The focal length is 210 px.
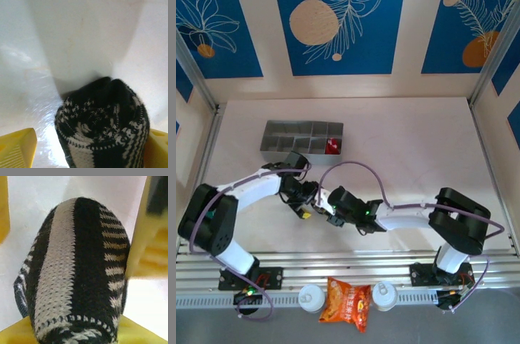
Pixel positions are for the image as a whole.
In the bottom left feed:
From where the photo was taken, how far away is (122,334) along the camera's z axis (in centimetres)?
7.4

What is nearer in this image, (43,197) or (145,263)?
(145,263)

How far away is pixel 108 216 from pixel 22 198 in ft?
0.314

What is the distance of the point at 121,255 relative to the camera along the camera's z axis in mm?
83

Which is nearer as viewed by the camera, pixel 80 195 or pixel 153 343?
pixel 153 343

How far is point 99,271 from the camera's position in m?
0.070

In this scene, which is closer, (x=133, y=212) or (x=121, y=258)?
(x=121, y=258)

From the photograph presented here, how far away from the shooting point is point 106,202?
17.6cm

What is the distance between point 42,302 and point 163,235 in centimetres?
3.9

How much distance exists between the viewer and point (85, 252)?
2.80 inches

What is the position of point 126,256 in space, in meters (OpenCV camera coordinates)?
(0.017, -0.001, 0.086)

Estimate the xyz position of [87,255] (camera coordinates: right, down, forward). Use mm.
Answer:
(1, -2, 71)

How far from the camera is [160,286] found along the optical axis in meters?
0.168

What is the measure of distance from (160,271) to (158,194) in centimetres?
4.4

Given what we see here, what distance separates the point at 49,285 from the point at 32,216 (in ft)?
0.345

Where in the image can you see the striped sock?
(73,278)

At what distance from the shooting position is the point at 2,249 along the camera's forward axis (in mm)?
146

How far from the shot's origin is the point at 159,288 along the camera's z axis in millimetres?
168
